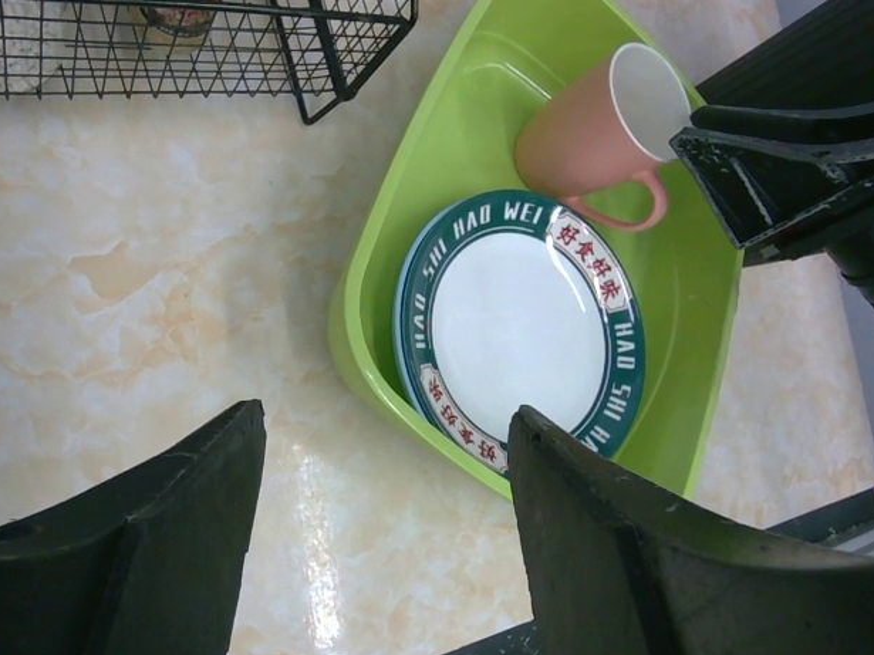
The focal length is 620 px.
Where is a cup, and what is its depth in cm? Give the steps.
Pixel: (594, 138)
Edge pixels: (553, 98), (671, 159)
Size in the image = √((671 - 553)² + (159 - 98)²) = 133 px
Physical size ≈ 8.8 cm
Depth = focal length · physical size / size in the image = 620 · 8.8 / 133 = 41.0 cm
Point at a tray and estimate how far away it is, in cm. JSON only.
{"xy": [527, 43], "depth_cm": 47.6}
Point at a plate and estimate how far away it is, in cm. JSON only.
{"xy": [519, 323], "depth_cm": 42.8}
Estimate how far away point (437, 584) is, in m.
0.383
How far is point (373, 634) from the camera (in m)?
0.357
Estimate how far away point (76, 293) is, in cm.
30.9
